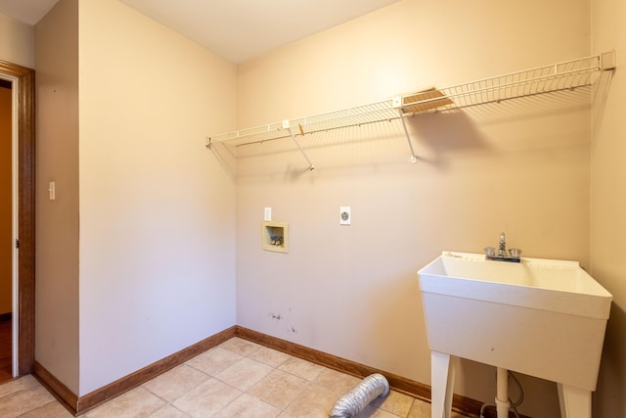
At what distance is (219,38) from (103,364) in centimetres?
232

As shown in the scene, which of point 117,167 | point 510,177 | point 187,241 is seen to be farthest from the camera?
point 187,241

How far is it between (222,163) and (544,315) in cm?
226

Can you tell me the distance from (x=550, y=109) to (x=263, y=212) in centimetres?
192

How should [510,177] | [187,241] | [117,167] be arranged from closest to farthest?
[510,177]
[117,167]
[187,241]

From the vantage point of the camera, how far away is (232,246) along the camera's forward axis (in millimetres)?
2557

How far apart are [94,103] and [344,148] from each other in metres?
1.53

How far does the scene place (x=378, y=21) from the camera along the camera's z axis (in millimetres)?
1855

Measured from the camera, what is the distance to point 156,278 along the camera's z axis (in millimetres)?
1992

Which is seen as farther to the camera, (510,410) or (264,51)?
(264,51)

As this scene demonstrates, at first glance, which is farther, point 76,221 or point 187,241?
point 187,241

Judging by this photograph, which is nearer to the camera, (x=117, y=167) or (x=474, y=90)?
(x=474, y=90)

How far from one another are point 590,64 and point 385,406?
2.00 metres

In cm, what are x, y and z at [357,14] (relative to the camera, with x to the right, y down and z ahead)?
(29, -127, 190)

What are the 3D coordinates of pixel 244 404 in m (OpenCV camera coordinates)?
(-0.40, 1.14, 1.69)

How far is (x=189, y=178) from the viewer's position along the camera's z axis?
220 cm

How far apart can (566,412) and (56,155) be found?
9.26 ft

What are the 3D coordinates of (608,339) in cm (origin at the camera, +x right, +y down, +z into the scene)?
(120, 53, 118)

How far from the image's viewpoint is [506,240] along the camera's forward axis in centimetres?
149

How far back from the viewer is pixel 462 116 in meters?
1.59

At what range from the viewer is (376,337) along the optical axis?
6.19ft

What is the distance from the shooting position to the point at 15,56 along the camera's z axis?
1.91 m

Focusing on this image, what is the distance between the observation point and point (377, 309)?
1.87m
